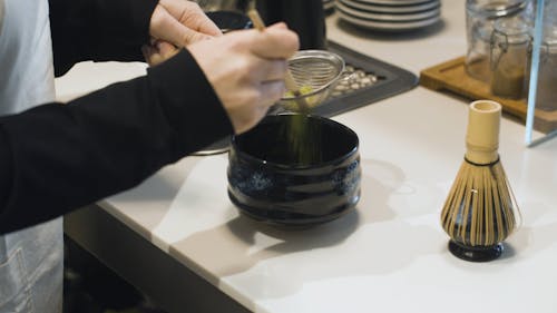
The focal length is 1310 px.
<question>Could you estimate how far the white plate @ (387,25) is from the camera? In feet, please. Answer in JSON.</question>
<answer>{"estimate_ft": 5.4}</answer>
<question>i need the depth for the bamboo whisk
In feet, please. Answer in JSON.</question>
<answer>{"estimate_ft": 3.8}</answer>
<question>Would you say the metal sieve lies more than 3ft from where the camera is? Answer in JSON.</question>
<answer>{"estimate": true}</answer>
